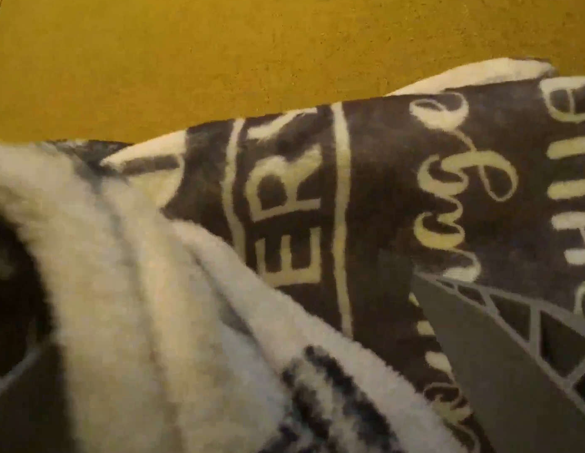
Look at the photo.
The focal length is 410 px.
- far object the spot at pixel (x=130, y=358) vs the spot at pixel (x=424, y=289): The spot at pixel (x=424, y=289)
- distance camera to the spot at pixel (x=575, y=16): 0.24 meters
- the spot at pixel (x=212, y=392)–the spot at pixel (x=575, y=16) distance: 0.31 meters
- the spot at pixel (x=89, y=206) distance to camera: 0.07 meters
- estimated depth of the spot at pixel (x=212, y=392): 0.07 meters
- est. distance the spot at pixel (x=408, y=49) to the spot at pixel (x=424, y=289): 0.19 meters
